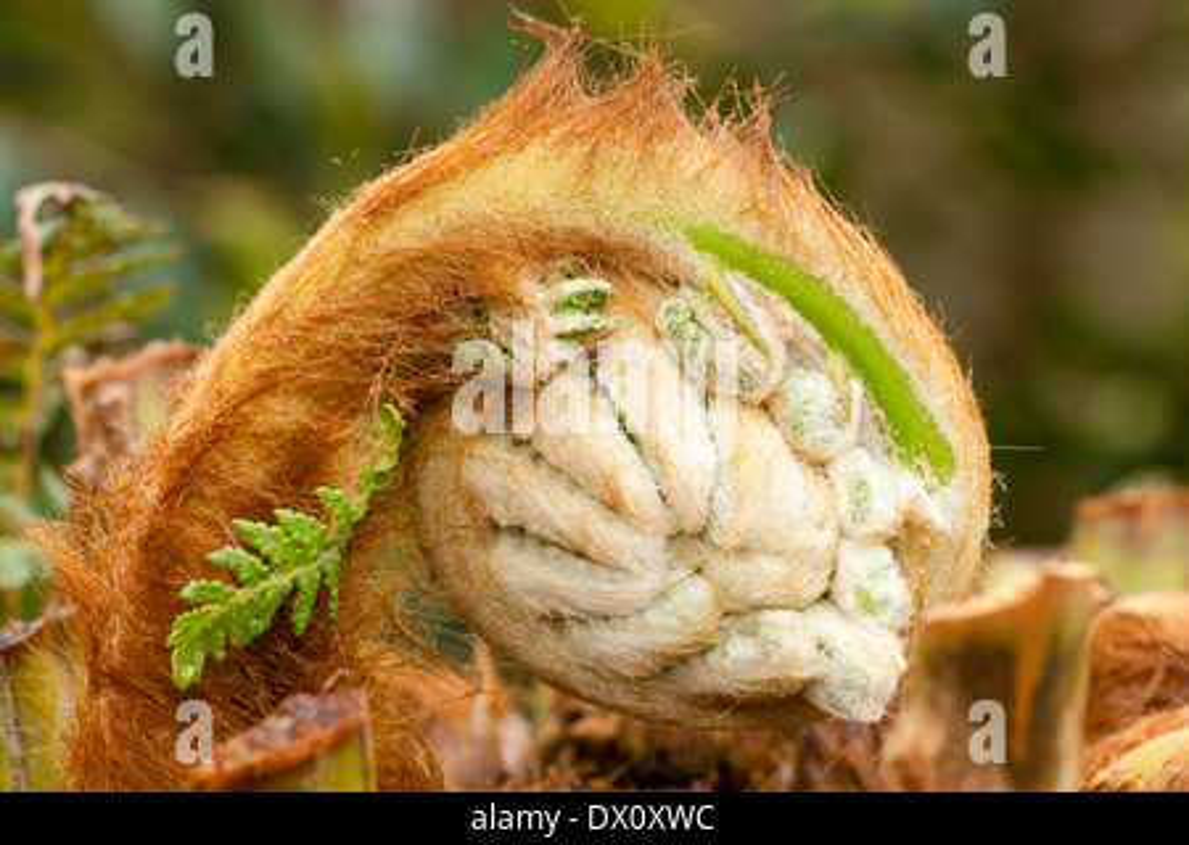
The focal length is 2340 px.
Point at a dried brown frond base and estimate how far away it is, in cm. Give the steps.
Position in the image: (297, 751)
Opposite edges: (191, 777), (368, 732)
Size in pixels = √((368 - 191)² + (777 - 732)²) = 183 px
Physical size ≈ 1.9 cm
Depth = focal length × physical size / size in pixels = 2340 × 1.9 / 183 = 24.3 cm
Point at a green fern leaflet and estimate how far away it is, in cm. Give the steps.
Position in the image: (278, 569)
Opposite edges: (175, 669), (402, 434)
Size in pixels = √((402 - 175)² + (669 - 434)²) = 327 px
Physical size ≈ 3.7 cm
Depth = focal length × physical size / size in pixels = 2340 × 3.7 / 327 = 26.5 cm
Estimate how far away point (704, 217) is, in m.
0.270
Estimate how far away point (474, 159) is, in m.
0.271
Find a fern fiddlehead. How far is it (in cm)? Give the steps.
Position in the image: (545, 497)
Opposite edges: (54, 537), (949, 363)
Size in pixels = √((949 - 54)² + (537 - 363)²) = 912 px
Physical size ≈ 10.6 cm
Depth = focal length × physical size / size in pixels = 2340 × 10.6 / 912 = 27.2 cm
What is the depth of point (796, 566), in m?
0.264
